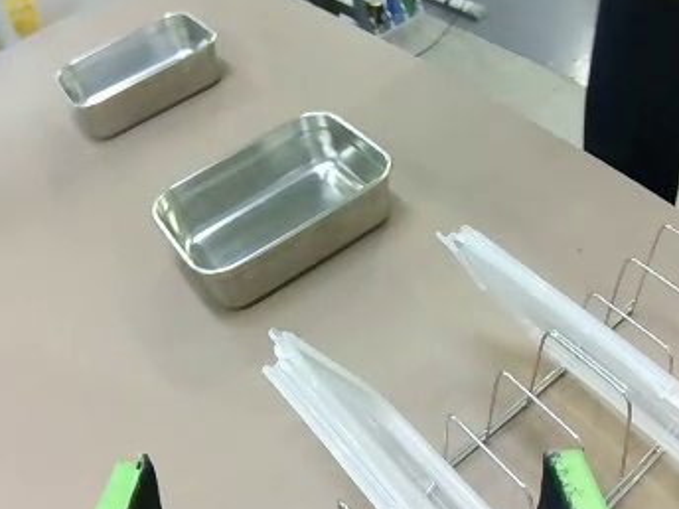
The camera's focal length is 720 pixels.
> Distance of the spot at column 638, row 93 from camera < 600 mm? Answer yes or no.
no
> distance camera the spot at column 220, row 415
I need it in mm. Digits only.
499
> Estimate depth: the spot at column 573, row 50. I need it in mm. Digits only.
2332
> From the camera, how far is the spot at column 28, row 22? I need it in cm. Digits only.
317.1
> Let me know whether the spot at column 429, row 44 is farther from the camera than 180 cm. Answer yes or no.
yes
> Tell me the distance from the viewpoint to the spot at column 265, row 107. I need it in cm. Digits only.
75.7
